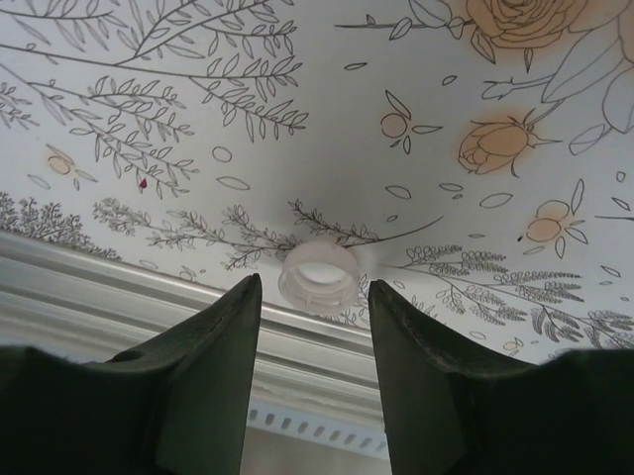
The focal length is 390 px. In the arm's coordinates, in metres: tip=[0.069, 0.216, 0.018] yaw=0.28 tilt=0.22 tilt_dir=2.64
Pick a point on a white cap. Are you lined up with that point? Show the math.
White cap: at (317, 275)
Going straight down, the gripper lands at: (318, 269)
Error right in the image ≈ 0.000 m
Error up in the image ≈ -0.004 m
Image right, in the arm's axes = (cos(yaw), sin(yaw)) = (cos(0.28), sin(0.28)) = (0.961, 0.276)
Image up, in the arm's axes = (-sin(yaw), cos(yaw)) = (-0.276, 0.961)
Move = error right * image right + error up * image up = 0.000 * (0.961, 0.276) + (-0.004) * (-0.276, 0.961) = (0.001, -0.004) m
Target = tip + move = (0.069, 0.216) + (0.001, -0.004) = (0.070, 0.212) m
Distance to move = sqrt(0.001^2 + (-0.004)^2) = 0.004 m
Lined up (within 0.02 m)? 0.004 < 0.02, so yes
